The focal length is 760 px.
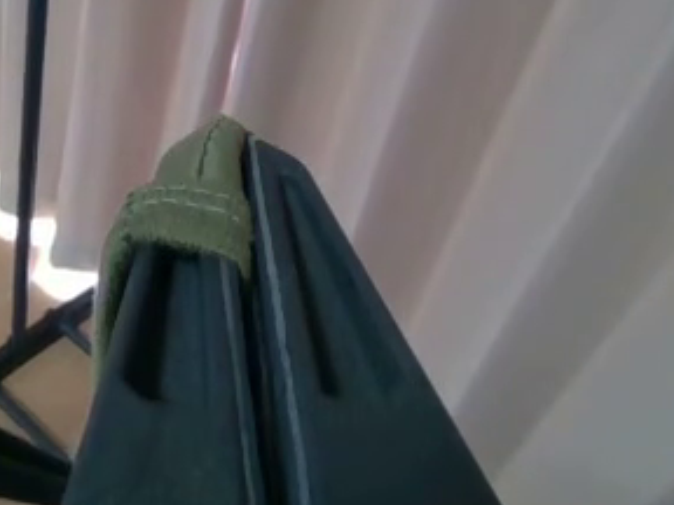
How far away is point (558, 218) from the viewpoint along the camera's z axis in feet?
2.534

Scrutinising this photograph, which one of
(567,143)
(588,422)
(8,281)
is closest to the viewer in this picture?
(567,143)

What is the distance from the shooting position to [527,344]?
877 mm

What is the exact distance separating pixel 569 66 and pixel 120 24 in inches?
21.83

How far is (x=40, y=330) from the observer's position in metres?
1.189

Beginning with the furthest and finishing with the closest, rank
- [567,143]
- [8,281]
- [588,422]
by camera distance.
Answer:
[8,281], [588,422], [567,143]

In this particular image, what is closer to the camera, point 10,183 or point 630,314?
point 630,314

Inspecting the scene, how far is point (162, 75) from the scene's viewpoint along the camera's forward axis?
3.265ft

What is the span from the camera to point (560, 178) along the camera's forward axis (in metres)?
0.757

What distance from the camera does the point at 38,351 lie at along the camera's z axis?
1.186 meters

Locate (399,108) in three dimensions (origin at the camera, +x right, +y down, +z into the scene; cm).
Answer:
(6.0, -14.5, 79.4)

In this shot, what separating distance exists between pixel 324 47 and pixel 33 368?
2.301 feet

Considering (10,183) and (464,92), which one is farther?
(10,183)

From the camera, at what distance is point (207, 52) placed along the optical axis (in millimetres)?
896

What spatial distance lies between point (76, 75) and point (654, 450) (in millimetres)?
833

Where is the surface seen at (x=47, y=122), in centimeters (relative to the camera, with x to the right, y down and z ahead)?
(-45.9, -20.7, 116.5)

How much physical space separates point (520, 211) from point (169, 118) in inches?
18.74

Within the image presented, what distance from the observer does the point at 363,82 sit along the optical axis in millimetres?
819

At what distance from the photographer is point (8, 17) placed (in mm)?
1054

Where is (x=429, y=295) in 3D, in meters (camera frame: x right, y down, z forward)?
(0.101, 0.048, 0.928)

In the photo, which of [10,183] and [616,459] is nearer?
[616,459]

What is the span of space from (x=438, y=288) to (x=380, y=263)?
0.070m

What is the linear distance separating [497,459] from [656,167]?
1.540ft
